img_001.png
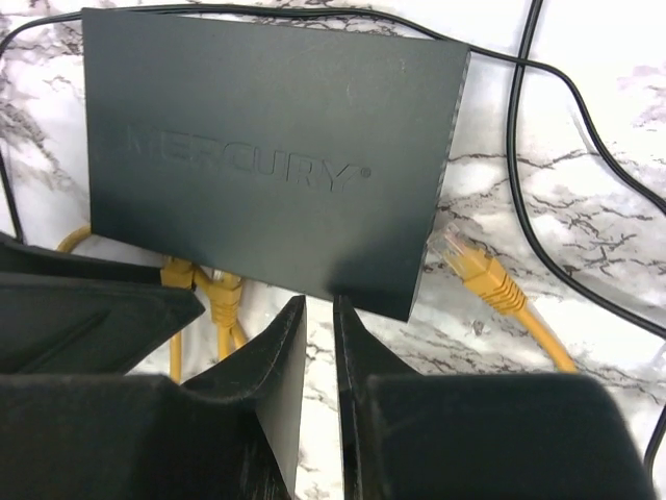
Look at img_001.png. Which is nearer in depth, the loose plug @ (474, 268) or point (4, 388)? point (4, 388)
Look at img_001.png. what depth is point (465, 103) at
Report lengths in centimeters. 15.2 cm
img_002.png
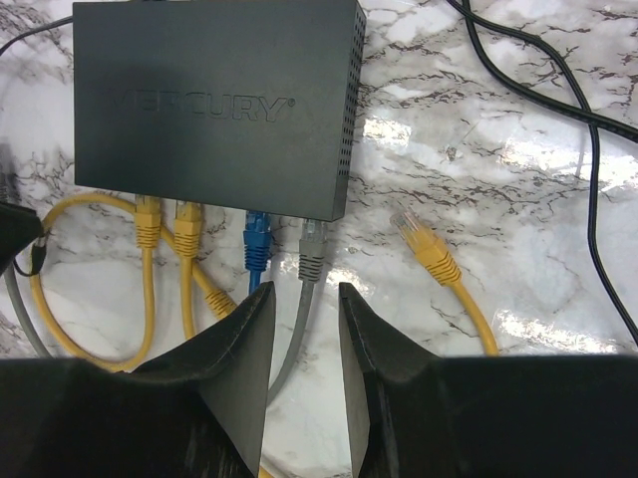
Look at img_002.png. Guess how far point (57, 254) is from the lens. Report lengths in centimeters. 27.6 cm
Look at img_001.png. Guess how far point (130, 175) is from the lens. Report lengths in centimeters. 18.0 cm
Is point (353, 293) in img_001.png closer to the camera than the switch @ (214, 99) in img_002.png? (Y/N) Y
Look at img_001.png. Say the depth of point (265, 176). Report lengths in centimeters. 15.9 cm
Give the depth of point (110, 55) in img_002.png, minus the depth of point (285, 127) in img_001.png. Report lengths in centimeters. 5.5 cm
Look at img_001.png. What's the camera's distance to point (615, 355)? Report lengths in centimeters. 15.9 cm
